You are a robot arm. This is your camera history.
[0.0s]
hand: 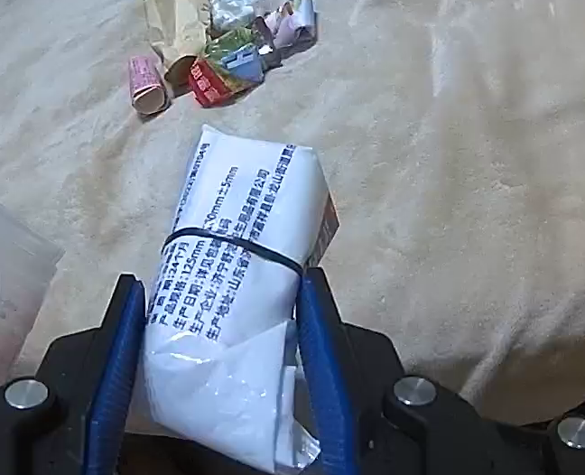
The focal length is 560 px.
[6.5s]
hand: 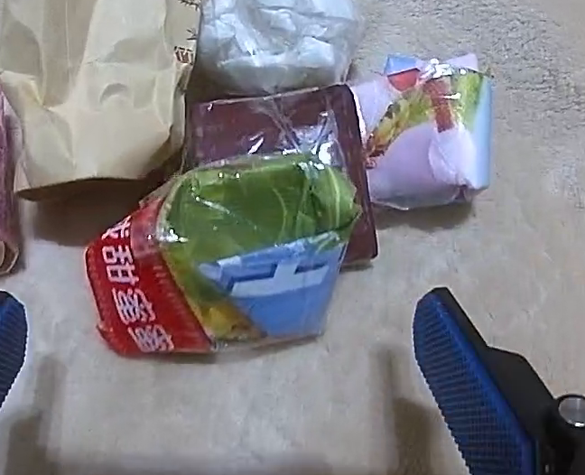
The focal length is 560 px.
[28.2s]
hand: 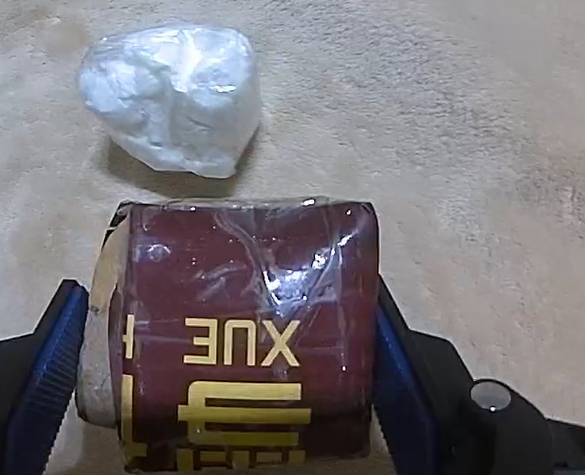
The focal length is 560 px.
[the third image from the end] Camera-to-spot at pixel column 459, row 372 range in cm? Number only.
33.4
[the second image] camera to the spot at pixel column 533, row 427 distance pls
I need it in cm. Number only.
7.7
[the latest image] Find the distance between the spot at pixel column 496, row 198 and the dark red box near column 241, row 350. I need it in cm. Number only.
11.5
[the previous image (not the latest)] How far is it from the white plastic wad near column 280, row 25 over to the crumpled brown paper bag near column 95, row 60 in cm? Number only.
5.5
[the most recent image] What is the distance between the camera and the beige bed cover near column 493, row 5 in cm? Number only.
20.2
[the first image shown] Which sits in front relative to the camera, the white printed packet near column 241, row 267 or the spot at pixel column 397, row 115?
white printed packet near column 241, row 267
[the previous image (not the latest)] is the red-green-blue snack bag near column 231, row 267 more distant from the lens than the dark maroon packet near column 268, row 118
no
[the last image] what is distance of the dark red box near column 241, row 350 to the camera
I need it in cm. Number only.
9.9
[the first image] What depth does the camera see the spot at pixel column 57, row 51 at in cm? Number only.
61.8
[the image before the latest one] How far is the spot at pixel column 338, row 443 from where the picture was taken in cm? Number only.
14.0
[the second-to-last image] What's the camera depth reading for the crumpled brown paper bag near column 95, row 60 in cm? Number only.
14.0
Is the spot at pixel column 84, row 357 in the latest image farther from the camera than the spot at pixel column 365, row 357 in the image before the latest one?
no
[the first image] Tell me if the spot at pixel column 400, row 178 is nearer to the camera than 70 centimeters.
yes
